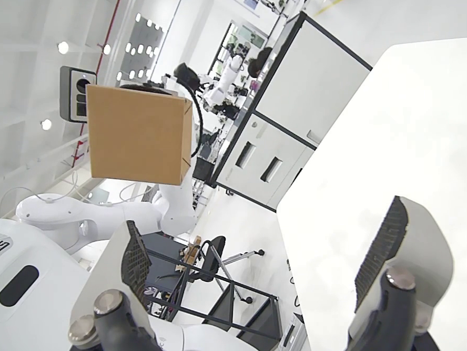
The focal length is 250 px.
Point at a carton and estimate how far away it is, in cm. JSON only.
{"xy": [139, 135], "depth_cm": 21.9}
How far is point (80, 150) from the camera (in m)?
6.36
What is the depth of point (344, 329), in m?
0.41
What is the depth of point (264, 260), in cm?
248.0
